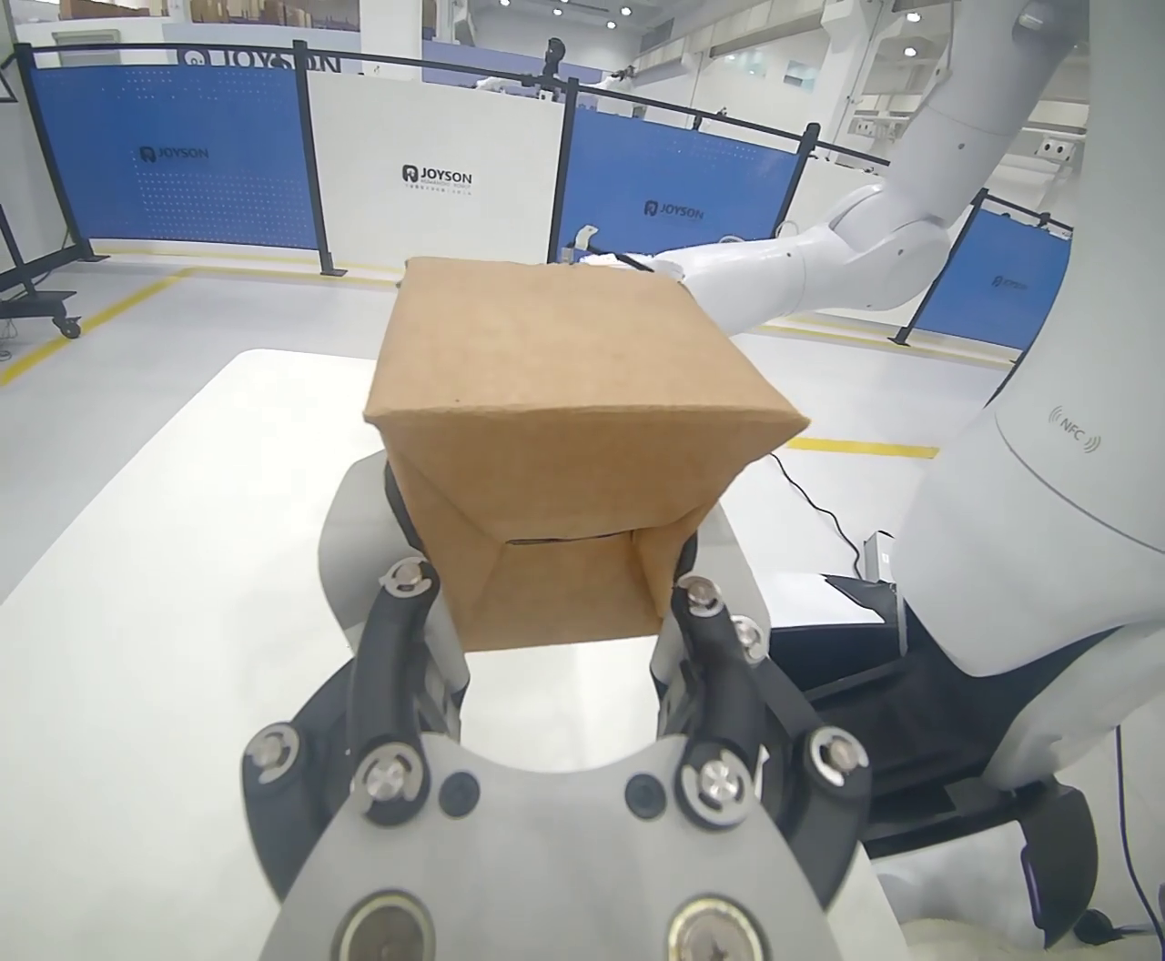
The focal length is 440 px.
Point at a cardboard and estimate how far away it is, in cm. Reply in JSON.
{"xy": [564, 421], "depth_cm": 7.3}
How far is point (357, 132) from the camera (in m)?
2.299
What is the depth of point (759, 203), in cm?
268.5
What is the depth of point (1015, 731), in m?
0.386
